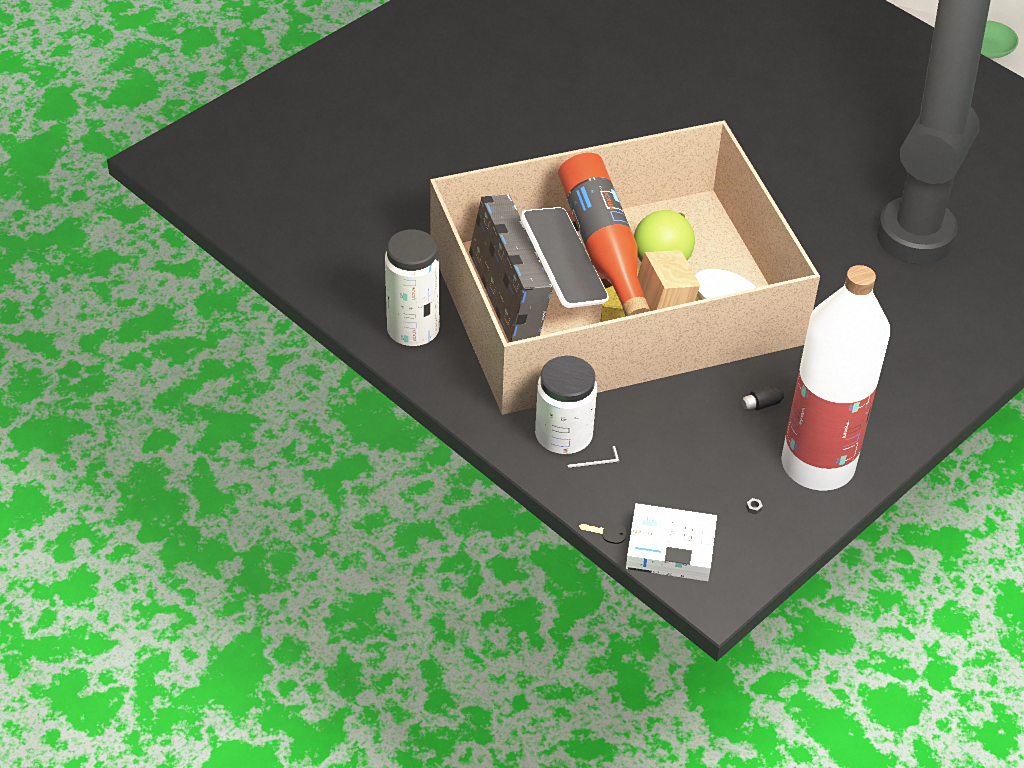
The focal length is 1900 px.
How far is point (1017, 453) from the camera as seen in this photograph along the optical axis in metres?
3.427

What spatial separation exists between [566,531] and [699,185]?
0.595m

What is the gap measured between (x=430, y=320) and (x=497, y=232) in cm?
13.9

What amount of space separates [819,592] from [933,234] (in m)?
0.918

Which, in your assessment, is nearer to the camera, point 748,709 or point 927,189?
point 927,189

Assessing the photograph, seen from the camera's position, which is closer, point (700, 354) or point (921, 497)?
point (700, 354)

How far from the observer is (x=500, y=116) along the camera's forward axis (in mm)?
2660

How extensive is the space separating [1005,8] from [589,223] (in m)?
1.328

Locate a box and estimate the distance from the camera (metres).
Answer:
(671, 542), 2.137 metres

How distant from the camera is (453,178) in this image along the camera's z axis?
2.397 m

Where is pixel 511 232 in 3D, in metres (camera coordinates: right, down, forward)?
(-0.001, -0.188, 2.360)

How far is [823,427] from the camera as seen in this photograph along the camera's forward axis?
2147 millimetres

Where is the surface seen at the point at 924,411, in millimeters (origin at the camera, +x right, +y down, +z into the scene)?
(501, 33, 2314)

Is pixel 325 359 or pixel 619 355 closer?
pixel 619 355

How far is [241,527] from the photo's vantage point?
3270mm

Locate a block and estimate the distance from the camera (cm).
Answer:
(667, 279), 230.6 cm

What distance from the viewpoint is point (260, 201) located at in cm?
253.1

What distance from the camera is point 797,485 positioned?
7.320 ft

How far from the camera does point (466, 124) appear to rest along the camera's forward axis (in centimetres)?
264.7
